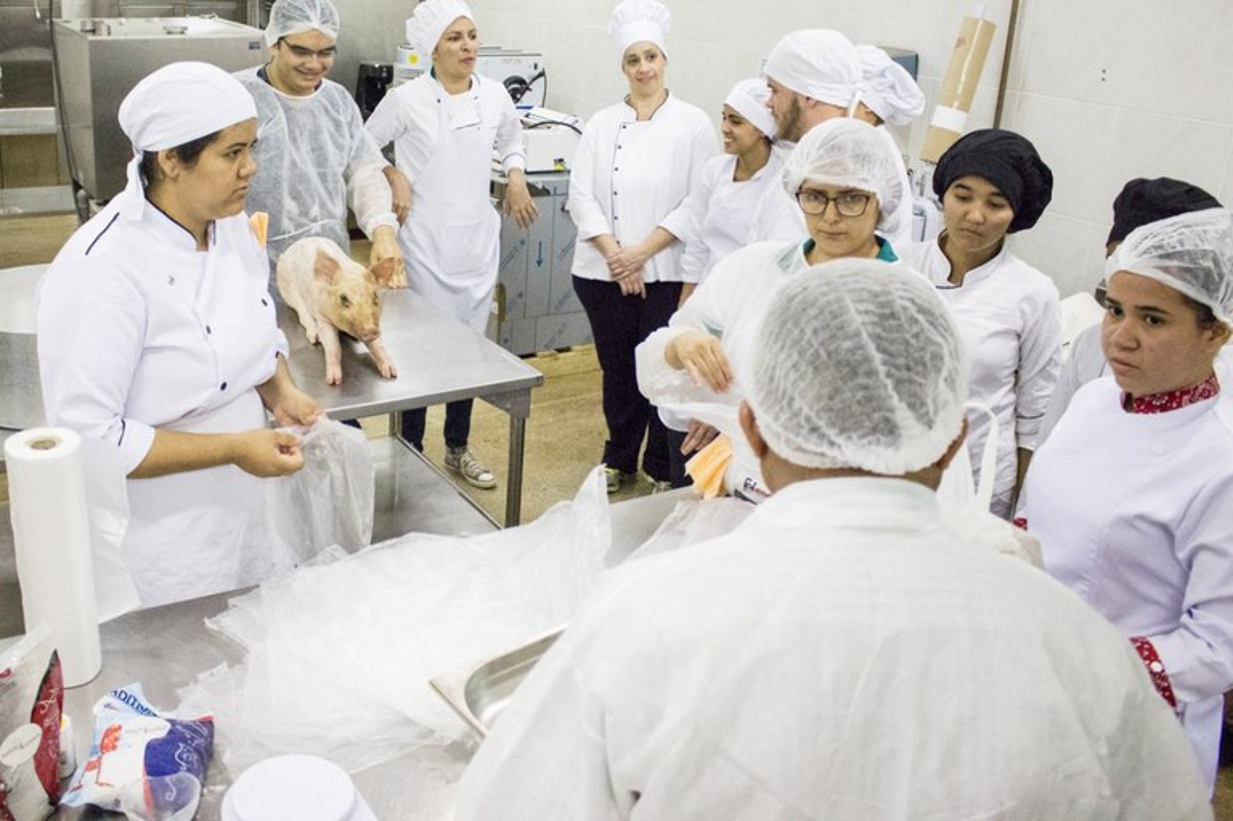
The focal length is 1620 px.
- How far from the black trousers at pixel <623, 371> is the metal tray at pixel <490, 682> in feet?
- 8.0 feet
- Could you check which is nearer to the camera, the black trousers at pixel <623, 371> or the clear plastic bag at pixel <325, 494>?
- the clear plastic bag
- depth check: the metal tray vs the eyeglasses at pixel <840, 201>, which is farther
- the eyeglasses
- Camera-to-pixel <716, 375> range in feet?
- 10.0 feet
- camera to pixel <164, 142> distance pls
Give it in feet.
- 9.5 feet
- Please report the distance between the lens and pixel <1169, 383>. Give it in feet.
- 8.7 feet
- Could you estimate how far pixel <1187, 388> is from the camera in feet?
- 8.7 feet
